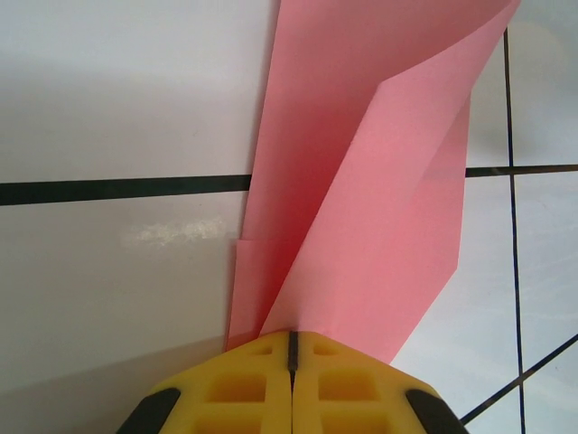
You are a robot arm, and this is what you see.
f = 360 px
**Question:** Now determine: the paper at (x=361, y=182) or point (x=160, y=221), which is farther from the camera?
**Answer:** the paper at (x=361, y=182)

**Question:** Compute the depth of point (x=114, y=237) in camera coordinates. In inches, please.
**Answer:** 2.9 inches

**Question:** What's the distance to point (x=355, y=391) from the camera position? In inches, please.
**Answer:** 2.8 inches

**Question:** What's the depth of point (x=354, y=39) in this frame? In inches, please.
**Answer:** 4.1 inches

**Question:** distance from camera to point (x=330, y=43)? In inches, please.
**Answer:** 3.9 inches

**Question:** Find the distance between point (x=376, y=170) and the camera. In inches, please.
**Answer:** 4.0 inches

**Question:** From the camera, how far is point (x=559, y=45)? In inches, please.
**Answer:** 7.6 inches

